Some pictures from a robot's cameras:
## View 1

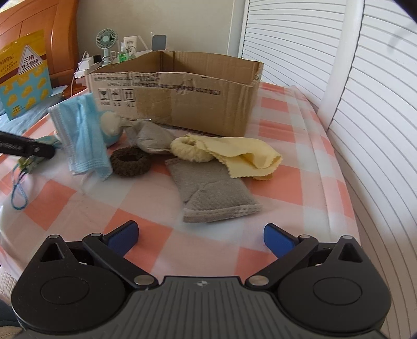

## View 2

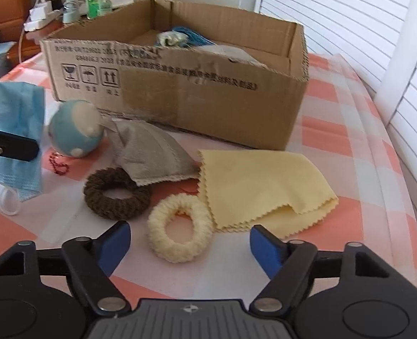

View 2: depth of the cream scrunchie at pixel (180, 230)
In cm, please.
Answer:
17.1 centimetres.
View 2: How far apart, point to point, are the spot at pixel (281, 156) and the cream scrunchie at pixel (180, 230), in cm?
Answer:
10.3 centimetres.
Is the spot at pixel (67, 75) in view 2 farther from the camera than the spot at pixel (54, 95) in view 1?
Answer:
Nope.
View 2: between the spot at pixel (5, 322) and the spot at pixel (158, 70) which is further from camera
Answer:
The spot at pixel (158, 70).
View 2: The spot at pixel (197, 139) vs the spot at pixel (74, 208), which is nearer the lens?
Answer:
The spot at pixel (74, 208).
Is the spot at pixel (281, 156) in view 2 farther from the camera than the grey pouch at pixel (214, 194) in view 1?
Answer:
Yep.
